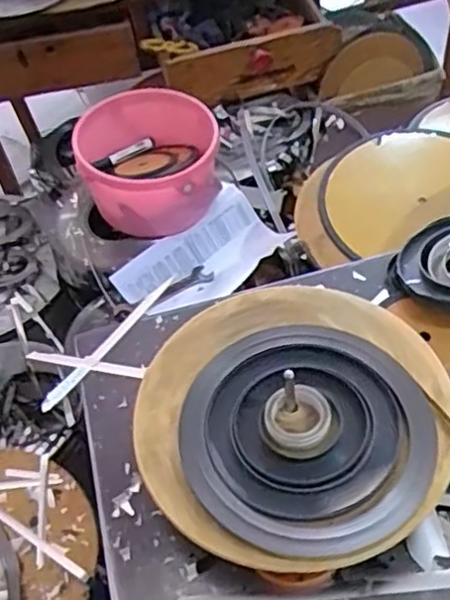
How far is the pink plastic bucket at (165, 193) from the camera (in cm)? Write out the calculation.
Edge pixels: (146, 88), (146, 238)
Actual size ≈ 23.9 cm
Size in the image = 238 - 88 = 150 px
Focal length ≈ 670 px
Depth = focal length * actual size / size in the image = 670 * 23.9 / 150 = 106.8 cm
